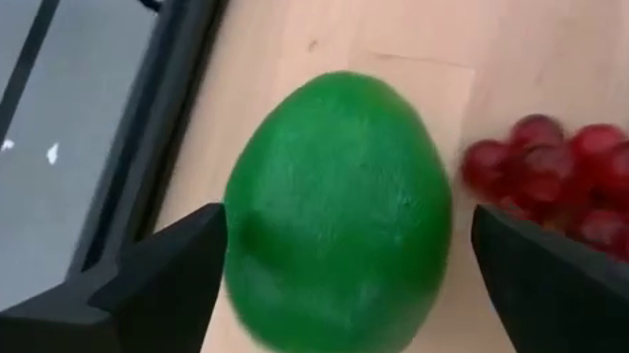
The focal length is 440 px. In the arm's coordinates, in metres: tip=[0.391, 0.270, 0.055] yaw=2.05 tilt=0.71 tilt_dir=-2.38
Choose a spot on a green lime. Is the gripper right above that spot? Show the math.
Green lime: at (338, 218)
Going straight down, the gripper lands at: (348, 230)
Offset right in the image ≈ 0.000 m
Offset up in the image ≈ 0.001 m
Image right, in the arm's axes = (cos(yaw), sin(yaw)) = (cos(2.05), sin(2.05)) = (-0.461, 0.887)
Image up, in the arm's axes = (-sin(yaw), cos(yaw)) = (-0.887, -0.461)
Move = offset right × image right + offset up × image up = 0.000 × (-0.461, 0.887) + 0.001 × (-0.887, -0.461) = (-0.001, 0.000) m
New position = tip + move = (0.391, 0.270) + (-0.001, 0.000) = (0.390, 0.270) m
Length of the move = √((-0.001)² + 0.000²) = 0.001 m
Lined up (within 0.02 m)? 0.001 < 0.02, so yes
